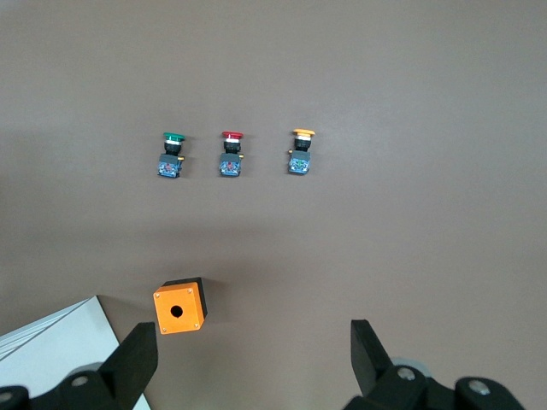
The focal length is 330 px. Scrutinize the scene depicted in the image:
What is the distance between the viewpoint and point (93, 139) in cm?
61.4

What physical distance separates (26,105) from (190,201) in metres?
0.351

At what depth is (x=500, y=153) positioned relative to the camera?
603 mm

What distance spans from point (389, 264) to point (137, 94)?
568mm

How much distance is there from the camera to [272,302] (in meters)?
0.643

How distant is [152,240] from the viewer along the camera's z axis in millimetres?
633

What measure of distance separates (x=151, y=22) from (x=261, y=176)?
0.338 m

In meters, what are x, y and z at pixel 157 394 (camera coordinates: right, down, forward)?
(-0.240, 0.383, 0.668)

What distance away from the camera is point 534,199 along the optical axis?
2.004 ft

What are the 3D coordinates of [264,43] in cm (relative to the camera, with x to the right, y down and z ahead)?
(-2.0, -29.3, 59.0)

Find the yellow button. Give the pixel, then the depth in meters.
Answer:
(300, 155), 0.585 meters

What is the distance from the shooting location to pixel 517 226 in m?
0.617

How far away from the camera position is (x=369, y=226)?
2.043 feet

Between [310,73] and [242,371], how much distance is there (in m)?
0.589

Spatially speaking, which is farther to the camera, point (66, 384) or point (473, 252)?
point (473, 252)

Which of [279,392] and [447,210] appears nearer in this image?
[447,210]

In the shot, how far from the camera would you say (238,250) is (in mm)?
633

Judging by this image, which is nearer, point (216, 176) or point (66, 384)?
point (66, 384)
